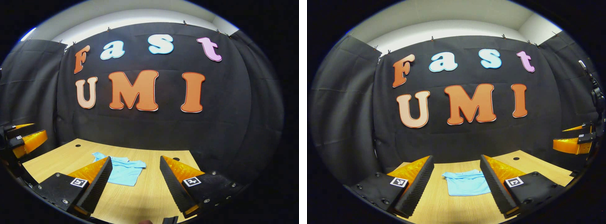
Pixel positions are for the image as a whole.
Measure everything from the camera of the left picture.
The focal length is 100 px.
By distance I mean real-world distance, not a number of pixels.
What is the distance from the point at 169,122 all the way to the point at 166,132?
0.09m

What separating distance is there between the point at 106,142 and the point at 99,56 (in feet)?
2.78

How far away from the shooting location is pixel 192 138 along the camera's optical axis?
2.216 ft

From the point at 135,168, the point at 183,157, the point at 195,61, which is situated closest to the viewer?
the point at 135,168

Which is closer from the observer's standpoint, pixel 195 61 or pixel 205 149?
pixel 195 61

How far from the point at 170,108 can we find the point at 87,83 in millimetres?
690

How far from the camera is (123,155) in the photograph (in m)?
0.63

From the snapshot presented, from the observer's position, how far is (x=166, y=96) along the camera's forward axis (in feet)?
2.08

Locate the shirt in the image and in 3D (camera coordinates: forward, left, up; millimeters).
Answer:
[124, 171], at (425, 117, -357)

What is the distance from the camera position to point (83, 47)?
2.036ft

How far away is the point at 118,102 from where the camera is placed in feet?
2.25

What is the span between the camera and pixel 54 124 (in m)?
0.63

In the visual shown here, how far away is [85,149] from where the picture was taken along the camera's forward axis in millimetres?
606

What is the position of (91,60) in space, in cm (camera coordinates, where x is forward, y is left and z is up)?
(64.9, 48.0, 52.3)

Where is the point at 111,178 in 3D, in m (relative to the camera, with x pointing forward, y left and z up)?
(0.359, 0.171, -0.368)

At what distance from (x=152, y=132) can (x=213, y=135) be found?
48.5 centimetres

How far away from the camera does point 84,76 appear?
680 millimetres

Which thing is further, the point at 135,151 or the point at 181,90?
the point at 135,151
